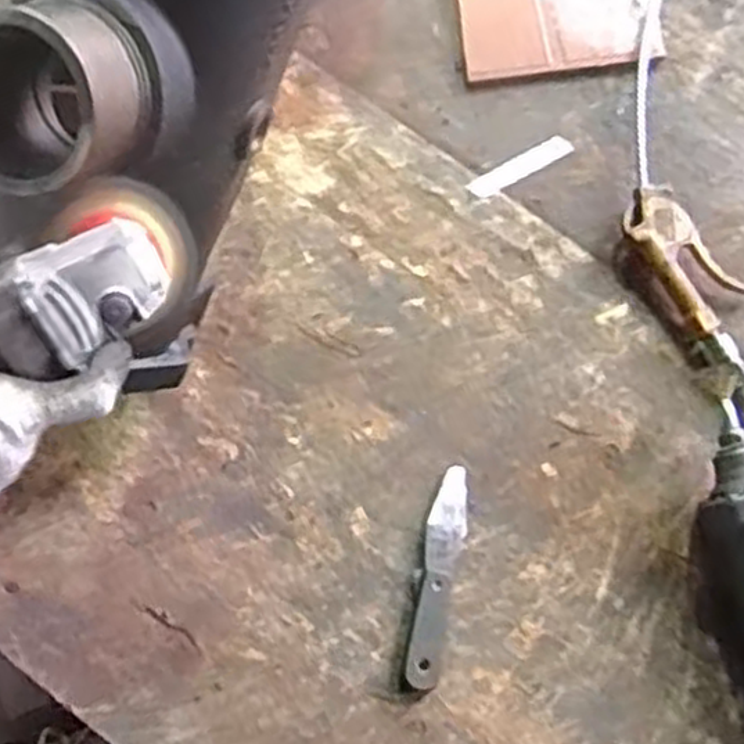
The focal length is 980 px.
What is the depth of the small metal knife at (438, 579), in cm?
79.8
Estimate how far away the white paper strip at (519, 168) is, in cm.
88.6
